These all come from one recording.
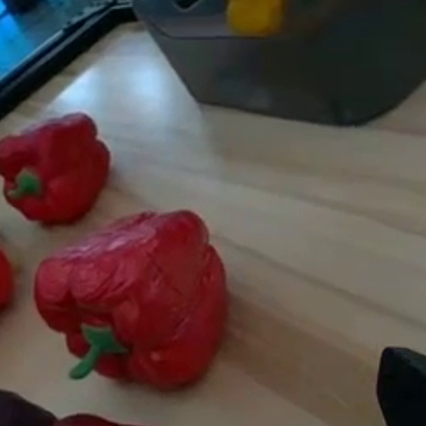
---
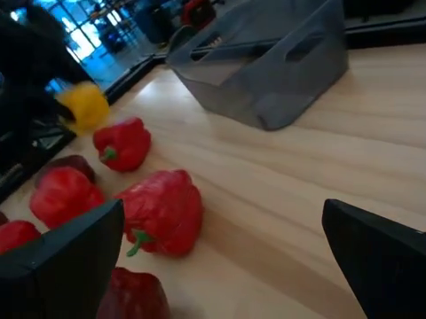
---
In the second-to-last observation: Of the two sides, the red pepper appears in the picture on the left.
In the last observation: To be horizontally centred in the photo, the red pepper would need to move right.
